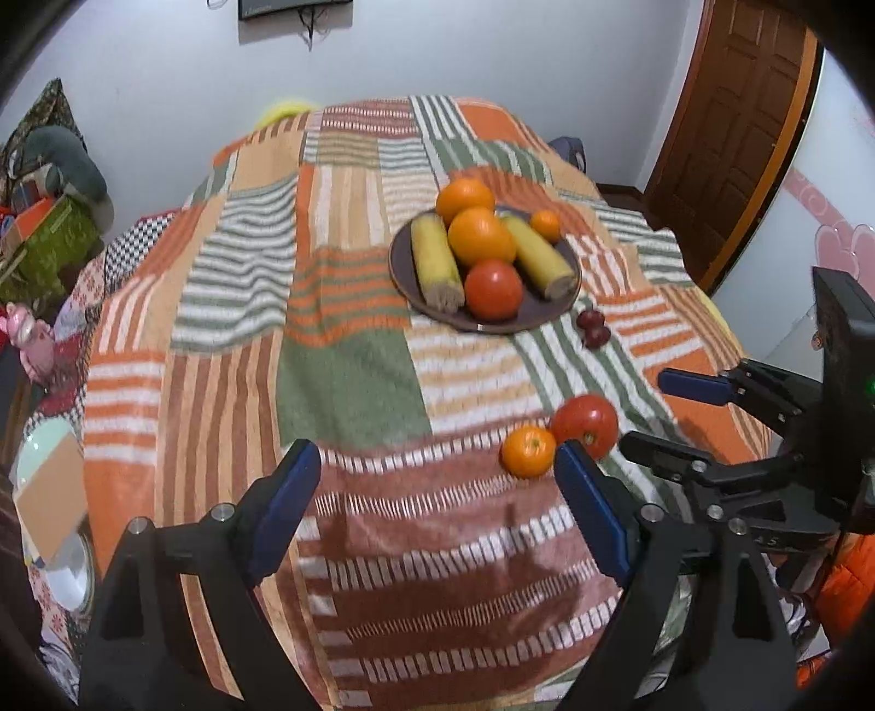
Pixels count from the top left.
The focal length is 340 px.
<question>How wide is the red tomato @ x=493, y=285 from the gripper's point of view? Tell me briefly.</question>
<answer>Approximately 4.7 cm.</answer>
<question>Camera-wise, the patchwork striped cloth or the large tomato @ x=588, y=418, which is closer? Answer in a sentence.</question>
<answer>That would be the patchwork striped cloth.</answer>
